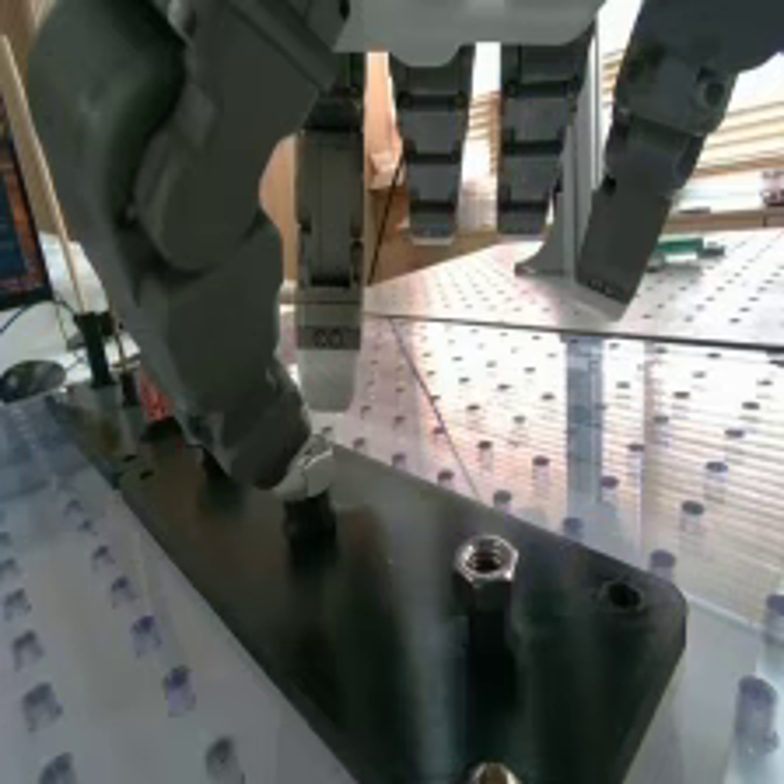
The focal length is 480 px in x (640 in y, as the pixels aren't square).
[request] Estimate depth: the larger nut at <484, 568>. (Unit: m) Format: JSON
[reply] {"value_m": 0.101}
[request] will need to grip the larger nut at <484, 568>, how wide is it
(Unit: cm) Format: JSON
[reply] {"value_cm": 1.1}
